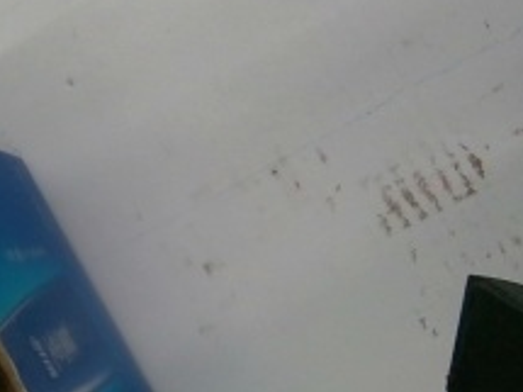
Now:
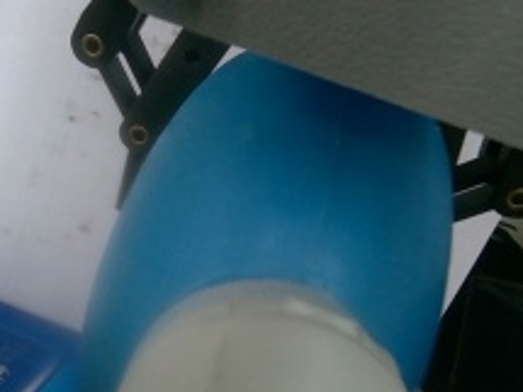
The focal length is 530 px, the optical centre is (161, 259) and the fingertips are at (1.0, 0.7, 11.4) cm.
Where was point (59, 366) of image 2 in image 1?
[112, 375]
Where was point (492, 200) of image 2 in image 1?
out of view
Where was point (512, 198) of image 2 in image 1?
out of view
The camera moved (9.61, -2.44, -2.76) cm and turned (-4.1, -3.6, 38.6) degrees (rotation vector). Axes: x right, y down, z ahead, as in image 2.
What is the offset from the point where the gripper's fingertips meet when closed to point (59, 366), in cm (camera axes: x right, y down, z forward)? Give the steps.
In image 1: (112, 375)
Lens distortion: small
With the camera's turn undone = (112, 375) rotated by (4.1, 3.6, -38.6) degrees = (213, 333)
Parallax in x = 213 − 59 = 154 px
Pixels from centre = 213 − 161 = 52 px
Depth = (focal length × move right − pixels from centre × move ahead) ÷ parallax = (530 × 9.61 − 52 × (-2.76)) ÷ 154 = (5093.3 − (-143.52)) ÷ 154 = 5236.82 ÷ 154 = 34.0 cm
Right of the camera = (x − centre x) × depth ÷ focal length = (59 − 161) × 34.0 ÷ 530 = -6.5 cm
Down from the camera = (y − centre y) × depth ÷ focal length = (366 − 259) × 34.0 ÷ 530 = 6.9 cm
From the fingertips = (right, down, depth) − fingertips = (-6.5, 6.9, 34.0) − (1.0, 0.7, 11.4) = (-7.5, 6.2, 22.6) cm
If I closed now, would that point be between the fingertips? no
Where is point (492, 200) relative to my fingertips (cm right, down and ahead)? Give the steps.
In image 1: out of view, so can't triangulate
Depth ≈ 10.5 cm
Right of the camera = (x − centre x) × depth ÷ focal length = (492 − 161) × 10.5 ÷ 530 = 6.6 cm
Down from the camera = (y − centre y) × depth ÷ focal length = (200 − 259) × 10.5 ÷ 530 = -1.2 cm
From the fingertips = (right, down, depth) − fingertips = (6.6, -1.2, 10.5) − (1.0, 0.7, 11.4) = (5.6, -1.9, -0.9) cm
If I closed now, would that point be between the fingertips? no
